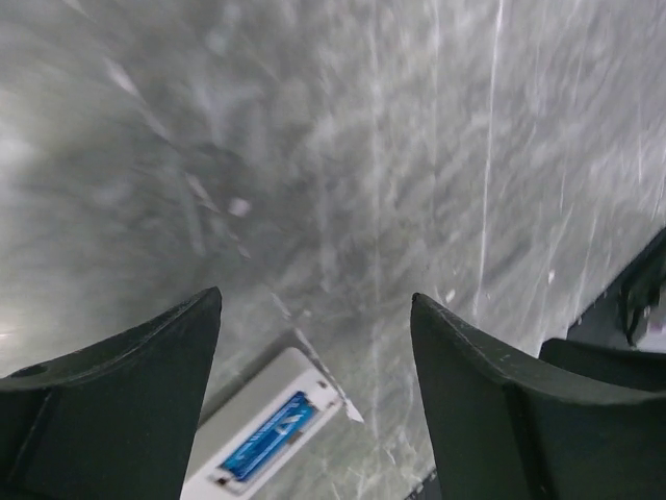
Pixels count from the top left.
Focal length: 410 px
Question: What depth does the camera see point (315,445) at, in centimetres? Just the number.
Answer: 22.3

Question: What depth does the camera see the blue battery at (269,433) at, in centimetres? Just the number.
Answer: 17.5

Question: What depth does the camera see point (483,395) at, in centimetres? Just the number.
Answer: 8.0

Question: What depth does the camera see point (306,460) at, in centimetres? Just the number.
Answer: 22.3

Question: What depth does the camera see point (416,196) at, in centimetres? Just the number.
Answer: 20.1

